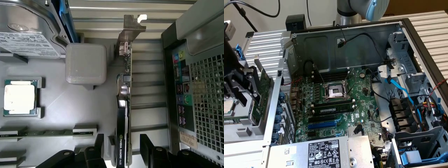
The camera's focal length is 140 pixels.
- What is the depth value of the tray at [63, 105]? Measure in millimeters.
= 224
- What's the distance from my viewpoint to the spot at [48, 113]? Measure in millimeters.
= 220
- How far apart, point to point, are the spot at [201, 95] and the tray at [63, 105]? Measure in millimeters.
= 202
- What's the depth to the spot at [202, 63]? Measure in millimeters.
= 174
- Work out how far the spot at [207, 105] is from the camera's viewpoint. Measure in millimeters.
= 172
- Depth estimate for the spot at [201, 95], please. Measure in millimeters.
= 180
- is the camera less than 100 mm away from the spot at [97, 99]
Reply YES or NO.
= NO
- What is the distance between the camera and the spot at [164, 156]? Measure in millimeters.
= 95
